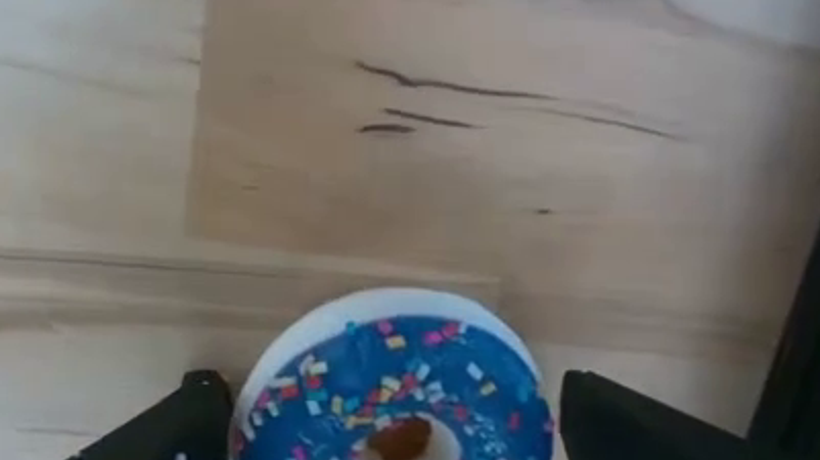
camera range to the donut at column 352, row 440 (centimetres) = 9.4
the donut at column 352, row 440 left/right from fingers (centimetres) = left by 0.8
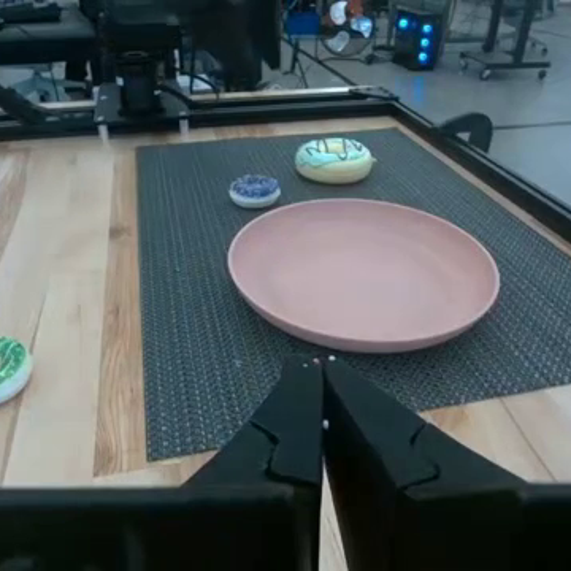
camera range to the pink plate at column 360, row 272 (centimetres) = 40.5
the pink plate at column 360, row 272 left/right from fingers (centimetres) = right by 6.0
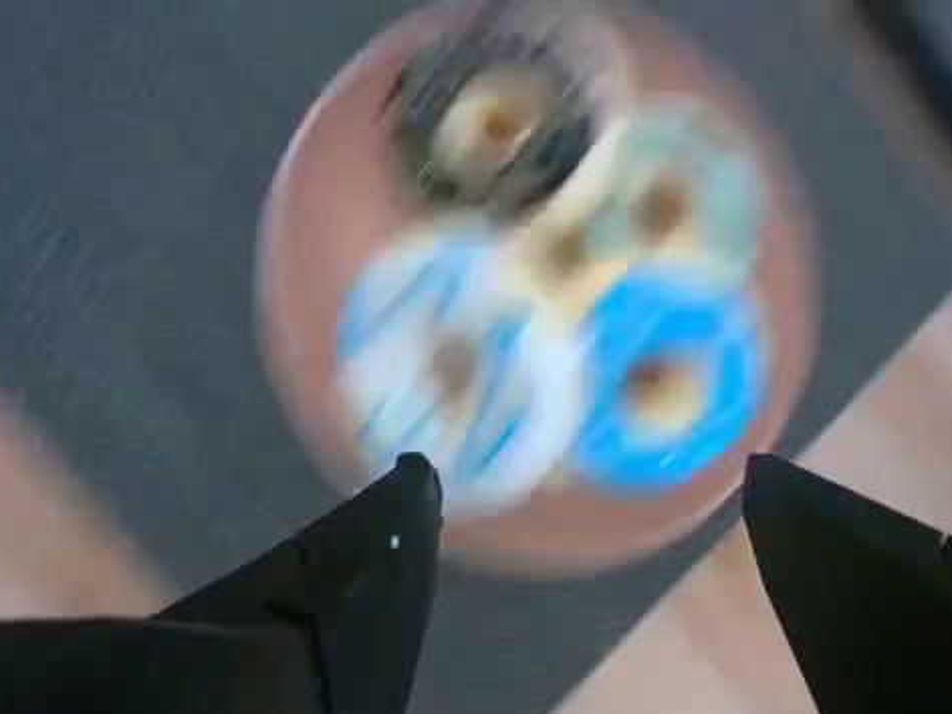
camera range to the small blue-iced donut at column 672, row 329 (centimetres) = 20.1
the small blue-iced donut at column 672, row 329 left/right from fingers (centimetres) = right by 3.2
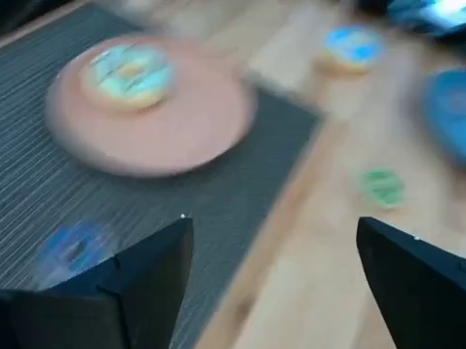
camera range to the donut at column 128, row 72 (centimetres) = 32.7
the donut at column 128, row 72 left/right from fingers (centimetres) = left by 13.7
